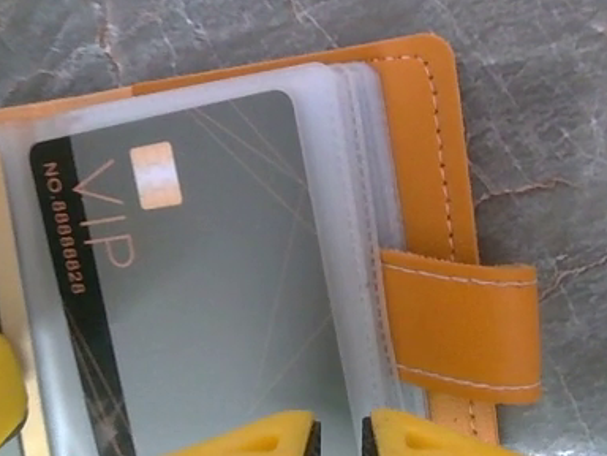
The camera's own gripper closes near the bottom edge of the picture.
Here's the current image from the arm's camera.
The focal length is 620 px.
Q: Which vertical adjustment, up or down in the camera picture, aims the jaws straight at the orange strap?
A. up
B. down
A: A
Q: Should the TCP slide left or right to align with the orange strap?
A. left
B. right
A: B
